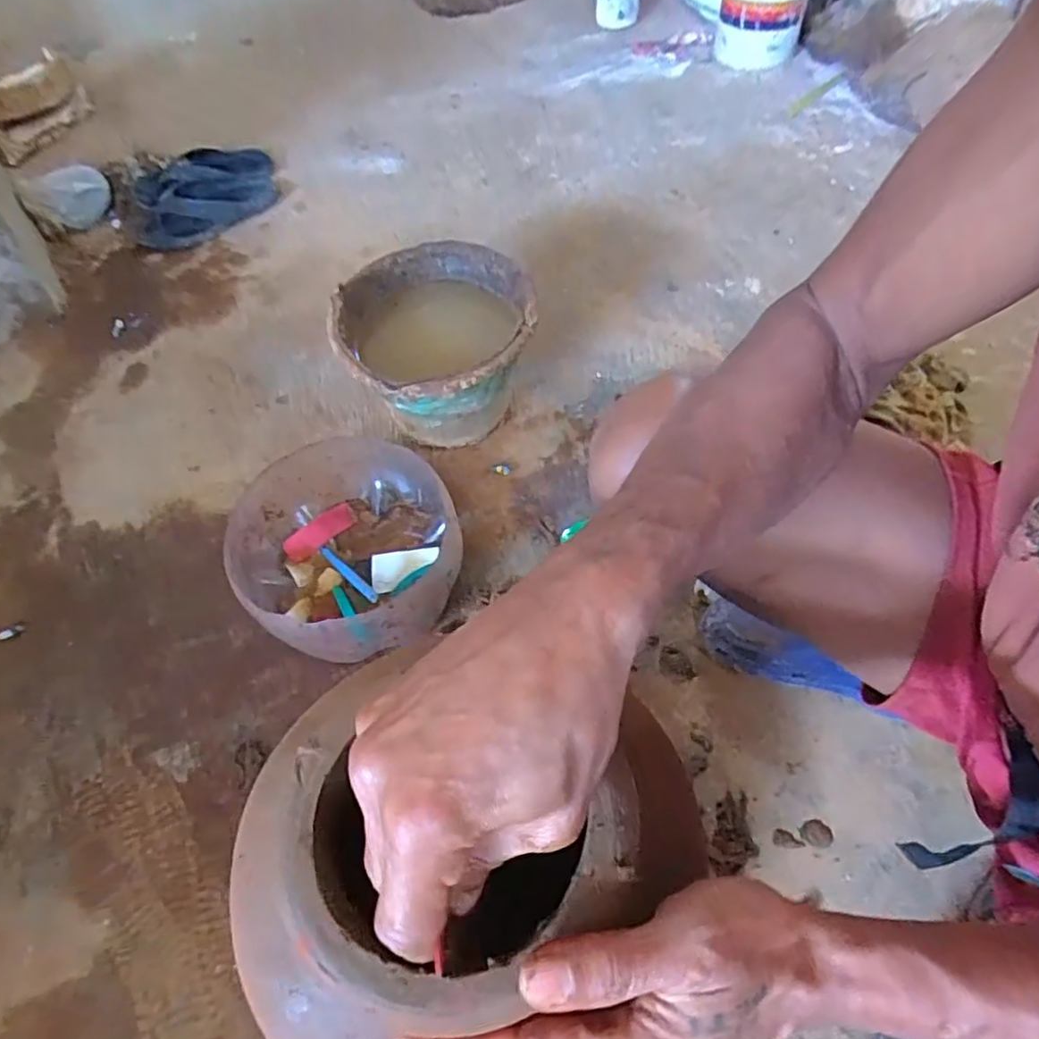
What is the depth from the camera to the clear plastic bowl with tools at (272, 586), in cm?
72.2
